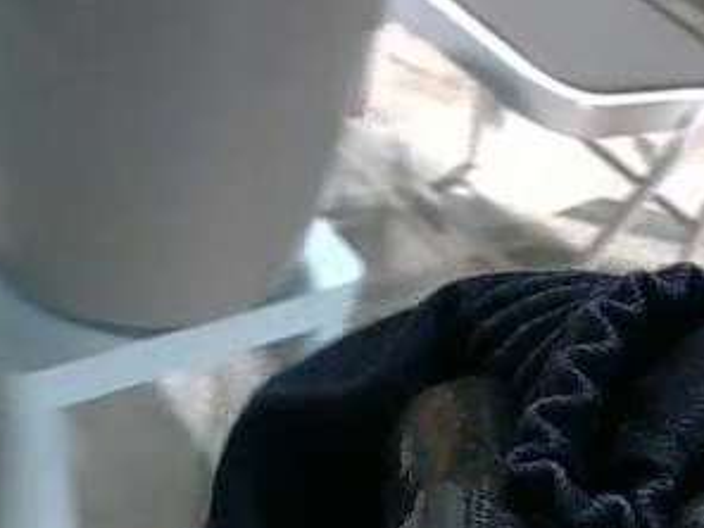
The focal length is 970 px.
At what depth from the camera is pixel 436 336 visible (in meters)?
0.105

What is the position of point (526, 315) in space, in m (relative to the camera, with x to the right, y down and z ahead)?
(0.017, 0.005, 0.094)

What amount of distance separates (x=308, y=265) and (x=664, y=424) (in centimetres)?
74.1

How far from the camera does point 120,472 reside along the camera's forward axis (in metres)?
0.977

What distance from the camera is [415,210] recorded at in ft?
4.629

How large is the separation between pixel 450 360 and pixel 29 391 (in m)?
0.613

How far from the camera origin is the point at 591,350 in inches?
2.88

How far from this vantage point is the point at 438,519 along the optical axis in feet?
0.208

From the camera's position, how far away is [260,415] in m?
0.120

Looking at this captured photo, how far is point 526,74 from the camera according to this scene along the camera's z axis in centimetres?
85.6

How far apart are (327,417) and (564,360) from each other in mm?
46

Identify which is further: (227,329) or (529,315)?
(227,329)

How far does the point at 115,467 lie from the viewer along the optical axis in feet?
3.209

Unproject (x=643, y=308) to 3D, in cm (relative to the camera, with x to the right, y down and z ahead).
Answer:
(2.4, 0.4, 7.8)

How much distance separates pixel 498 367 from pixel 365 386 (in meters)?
0.024

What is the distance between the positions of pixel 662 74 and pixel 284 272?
0.458m

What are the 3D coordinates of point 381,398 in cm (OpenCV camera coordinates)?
(0.3, 1.5, 10.8)

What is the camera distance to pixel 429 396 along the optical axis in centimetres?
8.6
